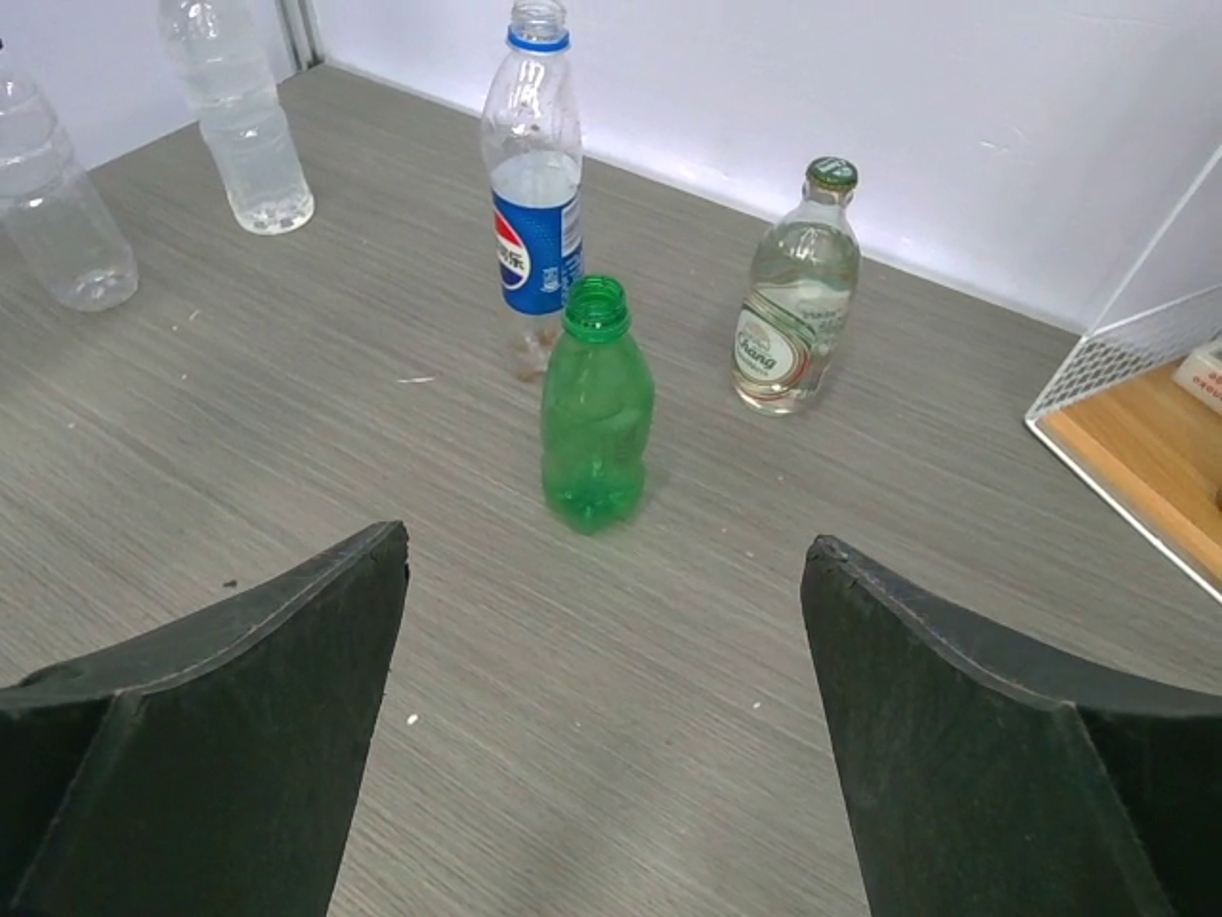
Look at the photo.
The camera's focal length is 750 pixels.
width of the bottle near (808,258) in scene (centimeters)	6.0
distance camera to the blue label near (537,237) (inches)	16.7
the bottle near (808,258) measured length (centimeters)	16.7
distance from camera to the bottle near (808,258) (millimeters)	422
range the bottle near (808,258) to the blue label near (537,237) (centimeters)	15.4
